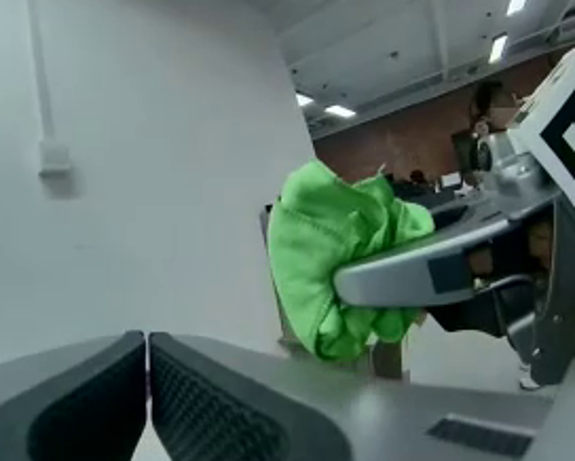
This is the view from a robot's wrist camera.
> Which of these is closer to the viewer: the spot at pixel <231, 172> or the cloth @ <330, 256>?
cloth @ <330, 256>
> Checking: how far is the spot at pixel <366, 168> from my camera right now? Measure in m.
6.490
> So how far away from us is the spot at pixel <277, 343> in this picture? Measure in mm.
1564
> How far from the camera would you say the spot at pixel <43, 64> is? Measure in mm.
638
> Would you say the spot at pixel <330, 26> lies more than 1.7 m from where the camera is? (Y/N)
Y
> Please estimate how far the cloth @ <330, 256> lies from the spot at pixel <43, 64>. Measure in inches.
36.8
